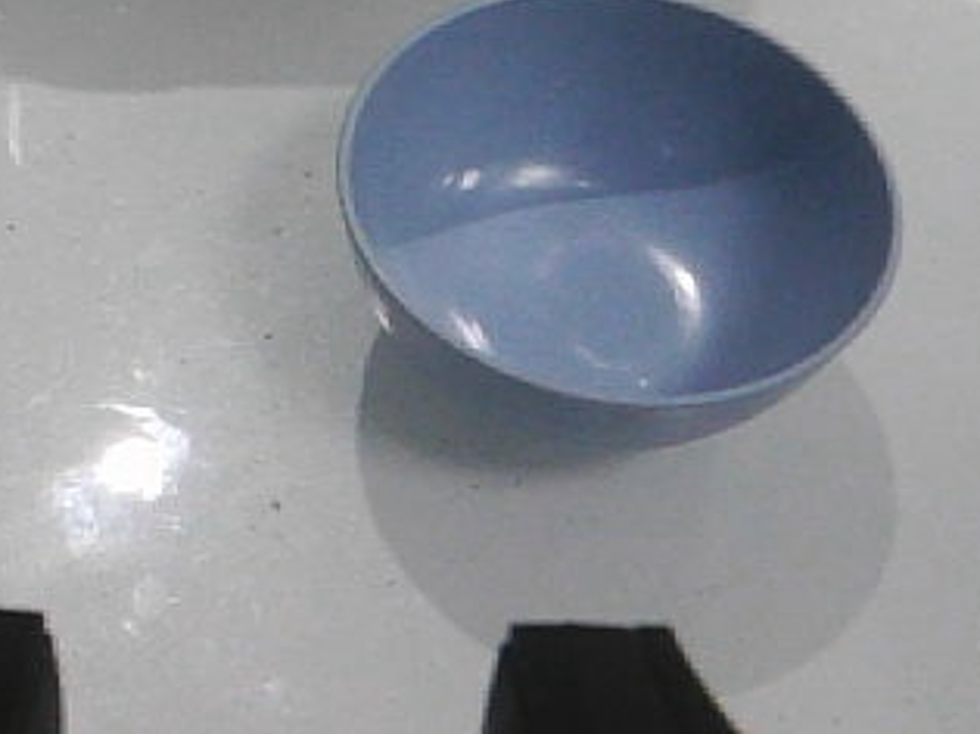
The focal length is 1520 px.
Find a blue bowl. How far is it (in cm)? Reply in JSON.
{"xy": [614, 203], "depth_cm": 42.4}
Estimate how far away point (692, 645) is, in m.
0.358
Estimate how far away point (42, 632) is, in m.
0.114
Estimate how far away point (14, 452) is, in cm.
38.2
